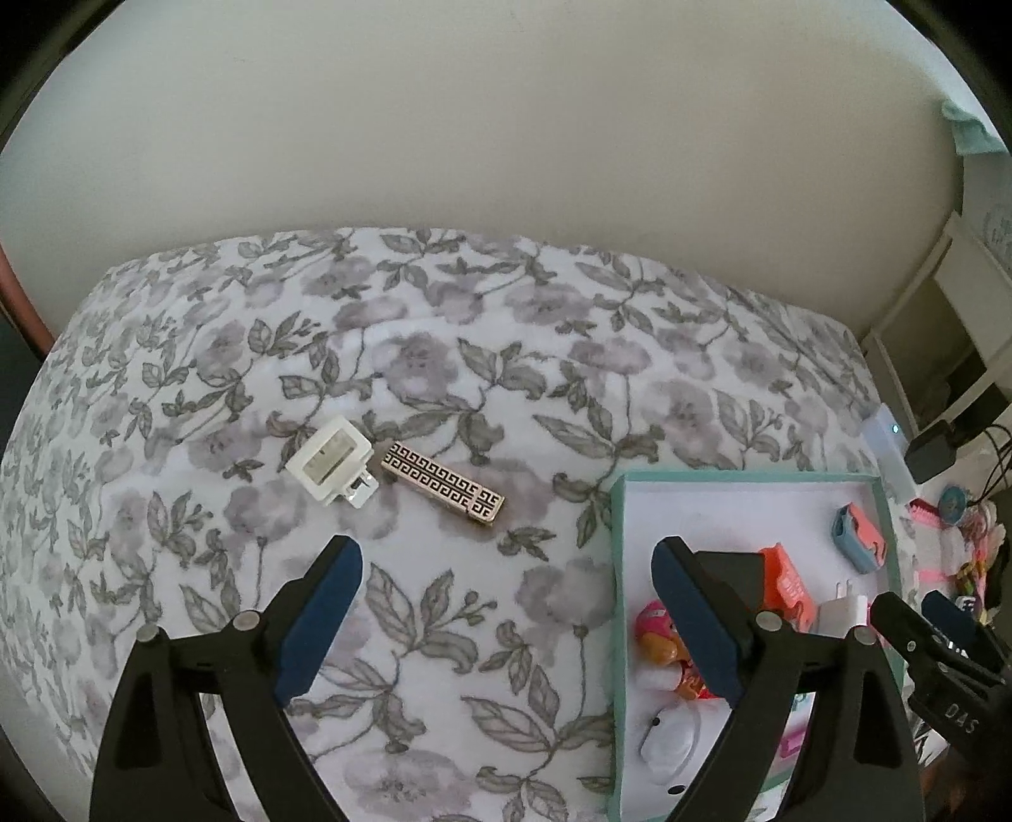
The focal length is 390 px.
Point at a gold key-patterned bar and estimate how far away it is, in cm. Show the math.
Pixel: (443, 484)
Edges: (385, 454), (498, 513)
Size in pixels = √((498 - 385)² + (513 - 454)²) = 127 px
True size ≈ 8.1 cm
Distance from the camera = focal length · true size / size in pixels = 390 · 8.1 / 127 = 24.9 cm
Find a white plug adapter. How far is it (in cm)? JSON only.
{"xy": [329, 465], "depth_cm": 22.5}
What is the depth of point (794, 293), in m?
0.404
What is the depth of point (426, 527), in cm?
23.6
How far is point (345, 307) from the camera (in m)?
0.322
